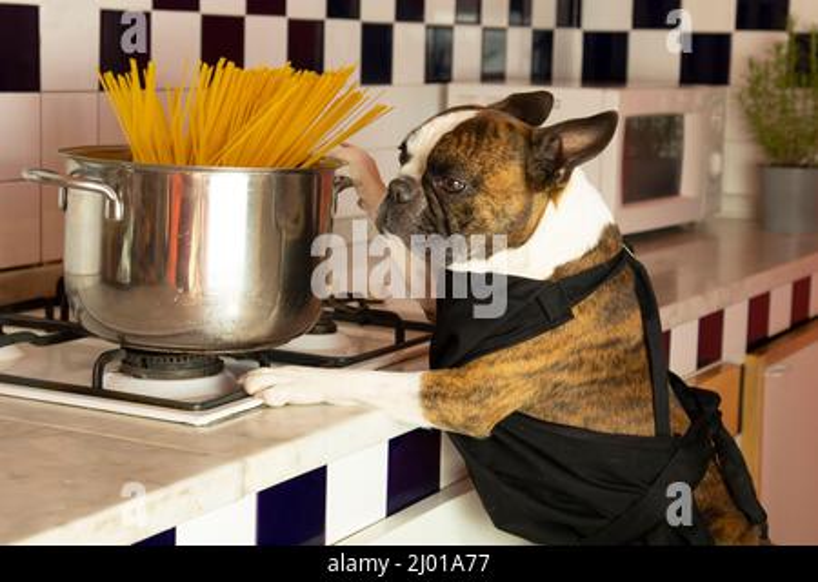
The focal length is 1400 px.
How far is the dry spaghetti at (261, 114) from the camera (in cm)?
147.8
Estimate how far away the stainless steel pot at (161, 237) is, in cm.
140.3
